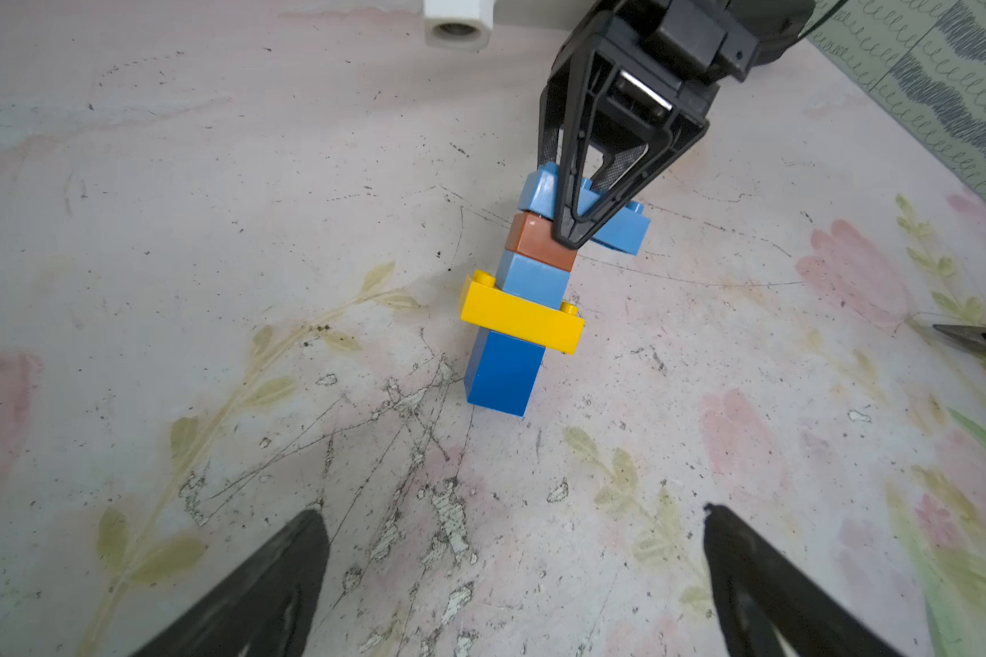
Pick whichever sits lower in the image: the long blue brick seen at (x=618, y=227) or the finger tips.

The finger tips.

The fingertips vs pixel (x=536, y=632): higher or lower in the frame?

Higher.

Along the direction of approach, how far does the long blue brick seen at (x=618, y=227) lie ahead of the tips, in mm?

134 millimeters.

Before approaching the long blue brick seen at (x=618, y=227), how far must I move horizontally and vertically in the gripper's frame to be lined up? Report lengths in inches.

Right 2.1 inches, then up 1.4 inches.

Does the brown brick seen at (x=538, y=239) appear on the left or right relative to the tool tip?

Right.

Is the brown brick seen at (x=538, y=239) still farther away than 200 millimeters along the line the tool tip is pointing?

Nope.

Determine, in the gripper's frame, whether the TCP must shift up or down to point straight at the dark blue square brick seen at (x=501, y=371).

Down.

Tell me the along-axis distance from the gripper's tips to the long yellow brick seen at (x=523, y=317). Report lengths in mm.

112 millimeters.

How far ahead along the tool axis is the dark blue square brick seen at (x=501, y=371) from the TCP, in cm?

10.5 centimeters.

